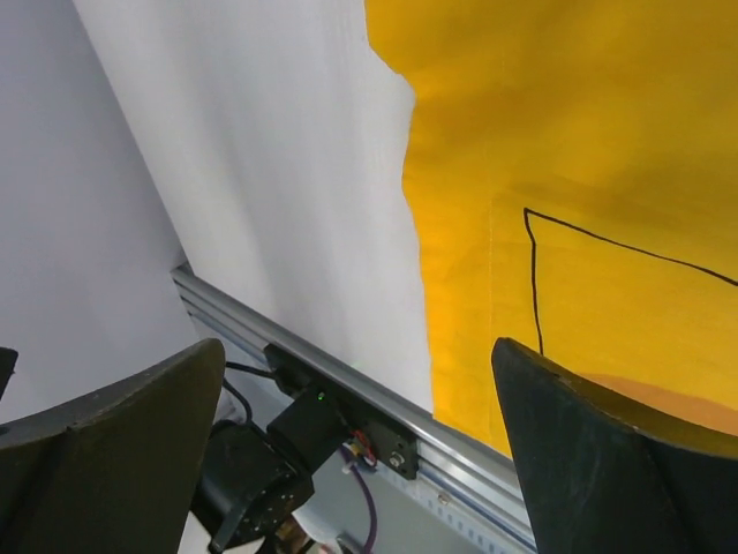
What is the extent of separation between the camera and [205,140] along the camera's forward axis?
0.343m

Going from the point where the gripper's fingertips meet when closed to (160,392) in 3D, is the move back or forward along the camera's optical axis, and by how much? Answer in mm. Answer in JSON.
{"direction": "back", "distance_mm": 48}

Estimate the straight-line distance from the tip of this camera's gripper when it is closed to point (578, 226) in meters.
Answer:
0.100

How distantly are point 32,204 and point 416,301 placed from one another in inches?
17.13

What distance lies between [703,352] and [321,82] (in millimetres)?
208

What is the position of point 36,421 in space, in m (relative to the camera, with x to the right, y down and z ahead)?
(-0.059, 0.025, 0.079)

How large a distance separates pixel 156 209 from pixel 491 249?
487mm

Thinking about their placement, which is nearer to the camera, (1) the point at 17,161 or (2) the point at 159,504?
(2) the point at 159,504

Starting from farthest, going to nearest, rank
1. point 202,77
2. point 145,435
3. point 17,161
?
point 17,161, point 202,77, point 145,435

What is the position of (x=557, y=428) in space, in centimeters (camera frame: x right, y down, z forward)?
(4.2, 3.3, 10.0)

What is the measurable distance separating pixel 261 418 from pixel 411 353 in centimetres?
47.0

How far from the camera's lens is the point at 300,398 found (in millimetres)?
434

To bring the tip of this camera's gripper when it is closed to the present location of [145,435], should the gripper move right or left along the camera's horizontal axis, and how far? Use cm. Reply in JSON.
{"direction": "left", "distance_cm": 4.4}

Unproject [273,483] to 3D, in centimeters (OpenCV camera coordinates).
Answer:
(-7.6, 16.1, 35.9)

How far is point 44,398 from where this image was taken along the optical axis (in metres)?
0.540

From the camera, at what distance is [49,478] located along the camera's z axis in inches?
2.59

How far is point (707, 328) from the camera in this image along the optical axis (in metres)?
0.165

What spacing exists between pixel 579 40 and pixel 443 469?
0.332m

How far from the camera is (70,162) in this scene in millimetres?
479

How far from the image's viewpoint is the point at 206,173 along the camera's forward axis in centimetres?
37.4

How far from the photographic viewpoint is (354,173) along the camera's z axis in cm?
25.1

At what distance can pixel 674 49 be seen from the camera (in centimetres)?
12.8

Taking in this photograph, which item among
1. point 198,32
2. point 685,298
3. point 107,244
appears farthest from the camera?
point 107,244

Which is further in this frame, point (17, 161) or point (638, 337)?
point (17, 161)

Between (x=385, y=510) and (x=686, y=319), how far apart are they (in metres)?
0.465

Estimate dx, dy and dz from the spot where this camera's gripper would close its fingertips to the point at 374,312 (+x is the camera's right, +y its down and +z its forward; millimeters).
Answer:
(7, 2, 169)

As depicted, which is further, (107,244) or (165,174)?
(107,244)
